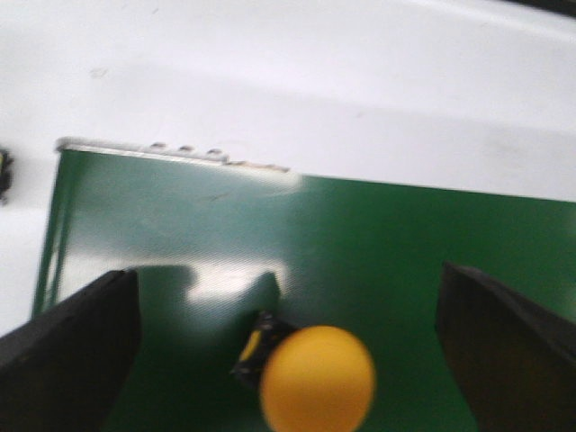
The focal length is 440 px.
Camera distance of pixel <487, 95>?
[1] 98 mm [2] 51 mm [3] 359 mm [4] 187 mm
[3] 359 mm
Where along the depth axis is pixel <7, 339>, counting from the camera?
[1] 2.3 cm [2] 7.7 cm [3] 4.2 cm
[2] 7.7 cm
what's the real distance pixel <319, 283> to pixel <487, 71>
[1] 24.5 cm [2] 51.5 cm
[1] 24.5 cm
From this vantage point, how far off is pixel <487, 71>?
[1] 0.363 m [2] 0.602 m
[1] 0.363 m
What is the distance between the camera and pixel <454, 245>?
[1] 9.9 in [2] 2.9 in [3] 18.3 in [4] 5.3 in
[1] 9.9 in
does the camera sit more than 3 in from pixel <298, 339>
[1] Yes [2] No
[1] Yes
